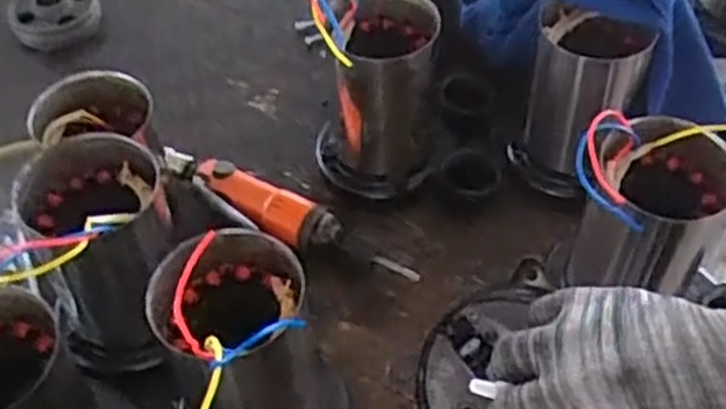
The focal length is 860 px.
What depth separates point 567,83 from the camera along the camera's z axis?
26.30 inches

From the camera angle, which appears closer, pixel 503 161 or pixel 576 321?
pixel 576 321

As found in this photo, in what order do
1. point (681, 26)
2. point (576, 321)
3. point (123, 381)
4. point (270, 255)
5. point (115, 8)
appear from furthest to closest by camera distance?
point (115, 8)
point (681, 26)
point (123, 381)
point (270, 255)
point (576, 321)

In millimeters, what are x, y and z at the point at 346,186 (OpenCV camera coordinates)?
(-14, -16, 765)

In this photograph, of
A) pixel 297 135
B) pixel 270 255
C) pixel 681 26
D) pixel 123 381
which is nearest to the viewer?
pixel 270 255

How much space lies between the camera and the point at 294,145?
32.74 inches

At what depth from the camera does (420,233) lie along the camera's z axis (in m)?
0.754

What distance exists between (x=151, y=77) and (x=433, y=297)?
389mm

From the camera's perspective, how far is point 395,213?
75.7cm

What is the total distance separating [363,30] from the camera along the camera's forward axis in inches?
28.05

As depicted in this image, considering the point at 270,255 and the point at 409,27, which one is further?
the point at 409,27

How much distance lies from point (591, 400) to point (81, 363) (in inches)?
17.33

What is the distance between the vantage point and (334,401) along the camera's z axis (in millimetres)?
635

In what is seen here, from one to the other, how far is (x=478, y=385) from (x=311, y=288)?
0.362 metres

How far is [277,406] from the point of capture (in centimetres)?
60.0

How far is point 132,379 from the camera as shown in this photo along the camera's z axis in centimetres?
65.9

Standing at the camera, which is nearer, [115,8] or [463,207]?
[463,207]

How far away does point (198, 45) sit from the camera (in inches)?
35.49

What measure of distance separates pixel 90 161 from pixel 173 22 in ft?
1.127

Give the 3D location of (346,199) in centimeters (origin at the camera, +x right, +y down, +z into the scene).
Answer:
(-1.4, -0.4, 76.6)

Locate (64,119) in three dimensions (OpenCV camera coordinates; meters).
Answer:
(-0.238, -0.068, 0.700)

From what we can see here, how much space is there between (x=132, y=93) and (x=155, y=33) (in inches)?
8.67

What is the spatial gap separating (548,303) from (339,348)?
332 millimetres
